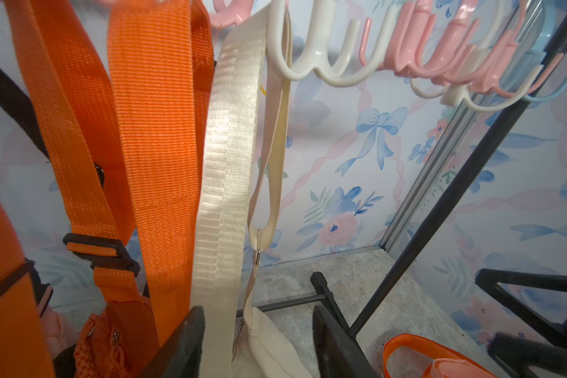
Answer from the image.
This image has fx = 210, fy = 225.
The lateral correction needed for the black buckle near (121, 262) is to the left.
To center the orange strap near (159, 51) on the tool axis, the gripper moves 4.7 centimetres left and 9.8 centimetres up.
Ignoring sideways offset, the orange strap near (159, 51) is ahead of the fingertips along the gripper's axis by 5.4 centimetres.
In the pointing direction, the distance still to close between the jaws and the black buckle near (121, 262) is 7.8 centimetres.
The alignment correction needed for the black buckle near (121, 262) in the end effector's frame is 12.1 centimetres left and 4.7 centimetres down.
